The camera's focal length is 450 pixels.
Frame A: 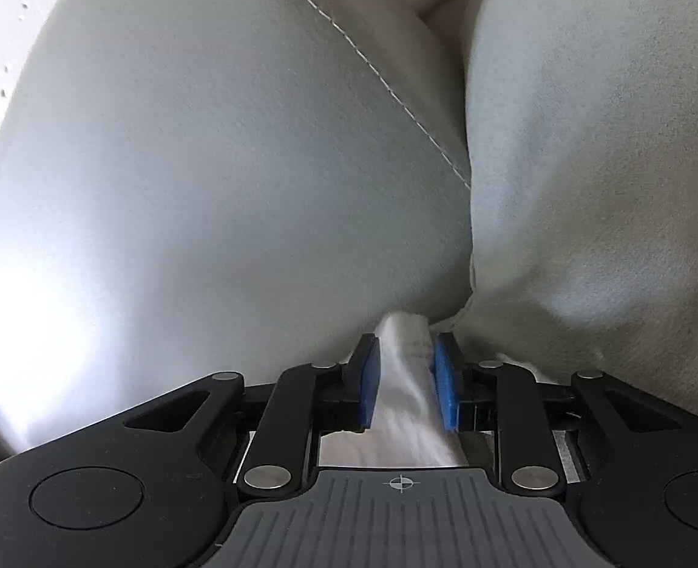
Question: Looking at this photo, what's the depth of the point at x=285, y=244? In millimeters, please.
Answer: The point at x=285, y=244 has a depth from the camera of 210 mm.

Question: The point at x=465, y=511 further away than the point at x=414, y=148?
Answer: nope

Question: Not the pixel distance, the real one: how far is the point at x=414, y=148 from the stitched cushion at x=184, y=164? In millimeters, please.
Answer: The vector from the point at x=414, y=148 to the stitched cushion at x=184, y=164 has a length of 109 mm.

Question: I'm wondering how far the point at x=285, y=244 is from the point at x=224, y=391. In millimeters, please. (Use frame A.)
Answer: The 3D distance between the point at x=224, y=391 and the point at x=285, y=244 comes to 129 mm.

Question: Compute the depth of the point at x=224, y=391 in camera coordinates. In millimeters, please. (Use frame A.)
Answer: The depth of the point at x=224, y=391 is 87 mm.

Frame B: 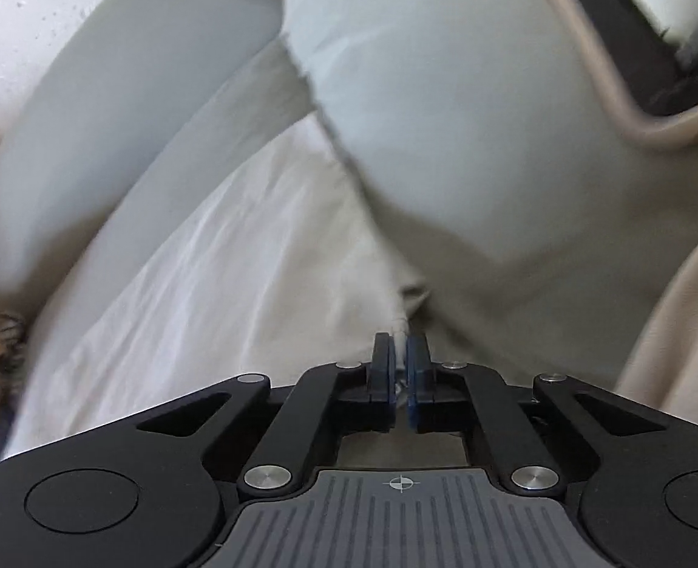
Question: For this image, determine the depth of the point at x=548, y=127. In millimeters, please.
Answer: The scene depth at the point at x=548, y=127 is 153 mm.

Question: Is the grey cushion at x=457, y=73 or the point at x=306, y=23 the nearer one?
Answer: When the grey cushion at x=457, y=73 and the point at x=306, y=23 are compared by distance to the camera, the closer is the grey cushion at x=457, y=73.

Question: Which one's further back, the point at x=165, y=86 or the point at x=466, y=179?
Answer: Between the point at x=165, y=86 and the point at x=466, y=179, the greater distance from the camera belongs to the point at x=165, y=86.

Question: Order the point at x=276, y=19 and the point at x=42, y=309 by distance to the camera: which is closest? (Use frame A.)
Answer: Looking at the point at x=276, y=19 and the point at x=42, y=309, what sits nearer the lens is the point at x=276, y=19.

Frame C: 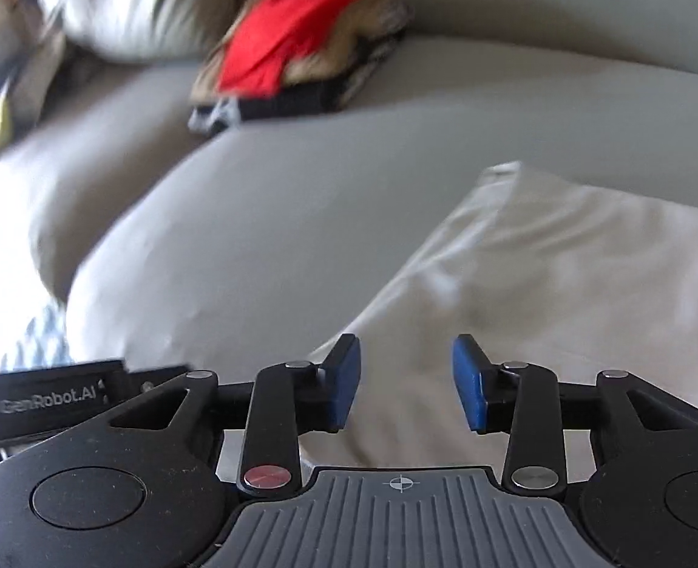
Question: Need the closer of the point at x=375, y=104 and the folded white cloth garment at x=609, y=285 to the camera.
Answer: Between the point at x=375, y=104 and the folded white cloth garment at x=609, y=285, the one closer to the camera is the folded white cloth garment at x=609, y=285.

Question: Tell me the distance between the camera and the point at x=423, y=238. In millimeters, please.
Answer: The point at x=423, y=238 is at a depth of 298 mm.

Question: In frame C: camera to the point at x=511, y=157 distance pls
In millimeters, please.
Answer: The point at x=511, y=157 appears at a camera distance of 335 mm.

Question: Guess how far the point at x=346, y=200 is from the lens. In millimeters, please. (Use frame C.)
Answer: The scene depth at the point at x=346, y=200 is 348 mm.

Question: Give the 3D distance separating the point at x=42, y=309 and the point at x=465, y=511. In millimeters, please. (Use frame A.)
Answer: The distance from the point at x=42, y=309 to the point at x=465, y=511 is 361 mm.

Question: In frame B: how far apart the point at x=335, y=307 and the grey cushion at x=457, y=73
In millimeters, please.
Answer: The vector from the point at x=335, y=307 to the grey cushion at x=457, y=73 has a length of 125 mm.

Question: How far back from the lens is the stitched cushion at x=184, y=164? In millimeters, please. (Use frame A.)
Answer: The distance between the lens and the stitched cushion at x=184, y=164 is 201 mm.

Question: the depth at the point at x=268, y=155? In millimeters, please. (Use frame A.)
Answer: In camera coordinates, the point at x=268, y=155 has a depth of 189 mm.

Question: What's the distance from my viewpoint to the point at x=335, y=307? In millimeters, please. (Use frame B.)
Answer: The point at x=335, y=307 sits 204 mm from the camera.

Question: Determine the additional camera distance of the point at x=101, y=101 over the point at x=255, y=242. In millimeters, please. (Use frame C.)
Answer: The extra depth of the point at x=101, y=101 over the point at x=255, y=242 is 454 mm.

